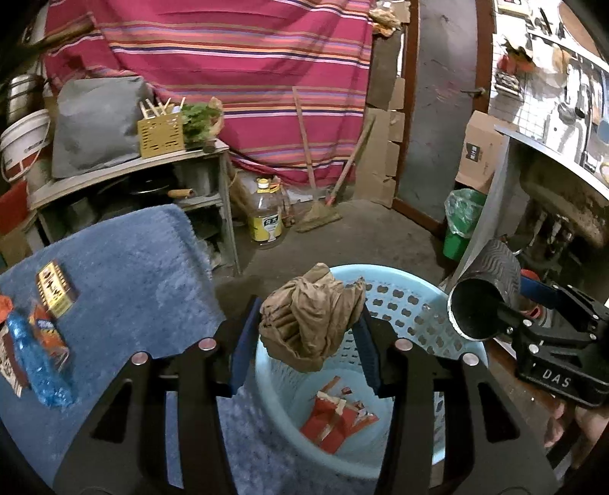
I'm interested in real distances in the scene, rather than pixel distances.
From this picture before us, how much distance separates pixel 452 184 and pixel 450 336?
1247 mm

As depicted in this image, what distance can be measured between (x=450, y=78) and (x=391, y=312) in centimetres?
138.3

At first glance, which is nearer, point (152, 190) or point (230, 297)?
point (152, 190)

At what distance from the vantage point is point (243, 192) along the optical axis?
3.658ft

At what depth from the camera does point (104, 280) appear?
0.755 ft

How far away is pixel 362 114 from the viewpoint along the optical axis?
133.5 centimetres

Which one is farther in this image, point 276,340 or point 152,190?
point 152,190

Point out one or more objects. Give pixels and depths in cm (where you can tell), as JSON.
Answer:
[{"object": "blue-covered table", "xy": [126, 266], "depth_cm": 25.5}, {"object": "crumpled brown paper bag", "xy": [312, 316], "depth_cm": 8.9}, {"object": "yellow box", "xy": [55, 287]}, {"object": "light blue perforated basket", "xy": [400, 301], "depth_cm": 30.0}, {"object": "orange packet", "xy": [48, 331]}, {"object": "blue plastic bottle", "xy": [34, 358]}]

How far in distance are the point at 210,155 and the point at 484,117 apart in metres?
1.268

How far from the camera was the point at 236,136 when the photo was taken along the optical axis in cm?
106.2

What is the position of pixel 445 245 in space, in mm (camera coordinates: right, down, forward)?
(643, 12, 942)

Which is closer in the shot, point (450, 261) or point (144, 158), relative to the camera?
point (144, 158)

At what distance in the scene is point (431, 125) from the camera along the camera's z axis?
114.4 cm

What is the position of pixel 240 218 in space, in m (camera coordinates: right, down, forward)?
(-0.328, -0.125, 1.168)

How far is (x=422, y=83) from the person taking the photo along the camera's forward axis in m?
1.060

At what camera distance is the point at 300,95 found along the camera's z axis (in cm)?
112.4

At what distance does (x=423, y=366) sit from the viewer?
60mm

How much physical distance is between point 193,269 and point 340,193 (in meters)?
1.382
